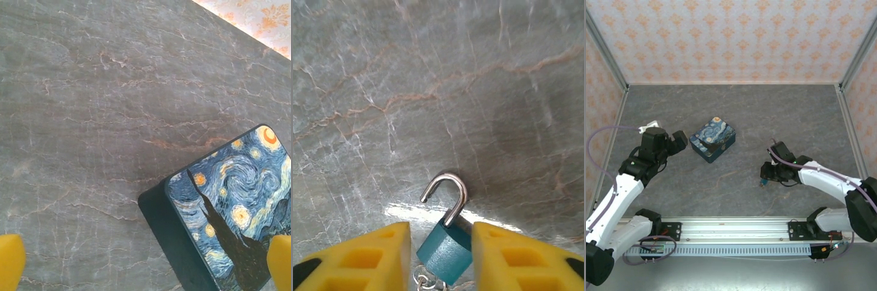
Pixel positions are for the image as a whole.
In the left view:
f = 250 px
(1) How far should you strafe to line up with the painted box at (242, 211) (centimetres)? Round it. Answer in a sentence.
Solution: Seen from the wrist camera, the painted box at (242, 211) is offset from the fingertips by 9 cm to the right.
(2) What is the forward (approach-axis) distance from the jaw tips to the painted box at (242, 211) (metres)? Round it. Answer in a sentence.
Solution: To be level with the painted box at (242, 211), the gripper must still advance 0.13 m.
